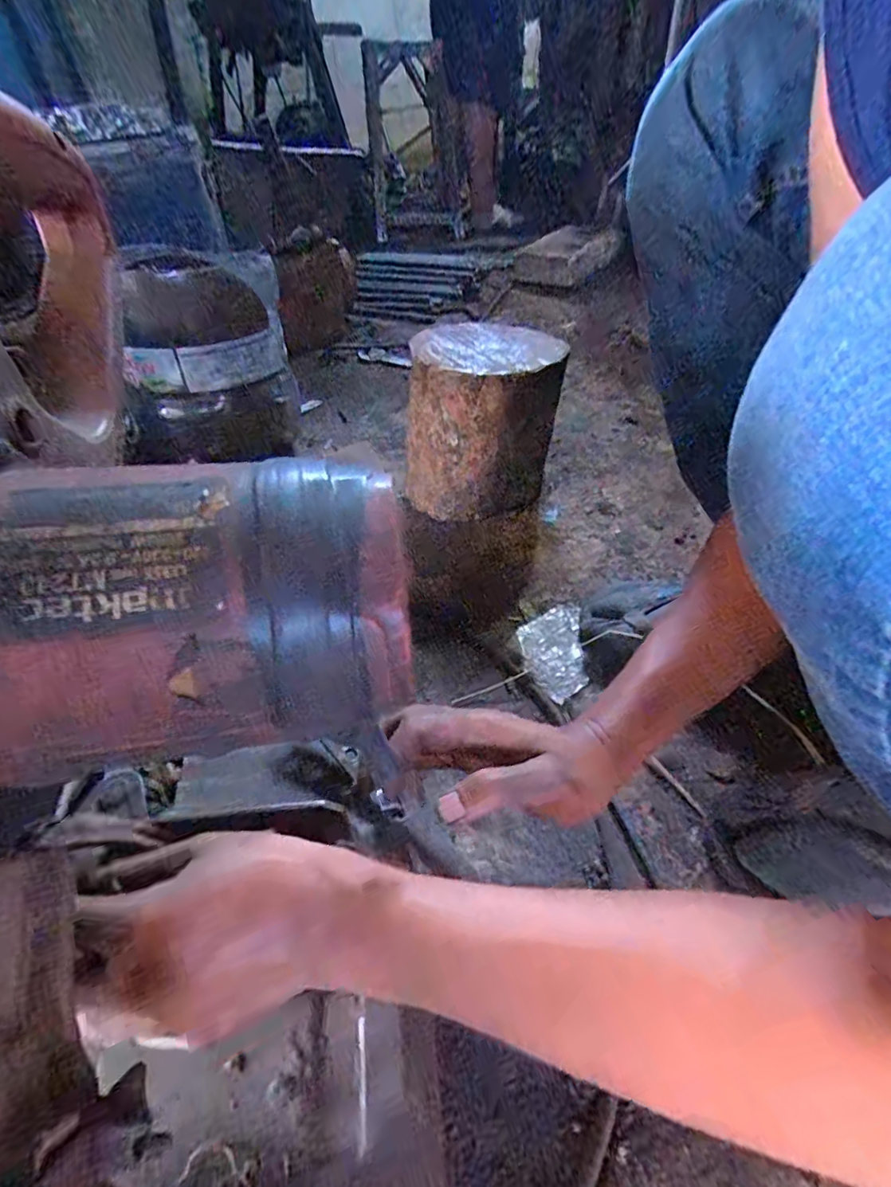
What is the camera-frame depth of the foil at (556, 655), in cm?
55.2
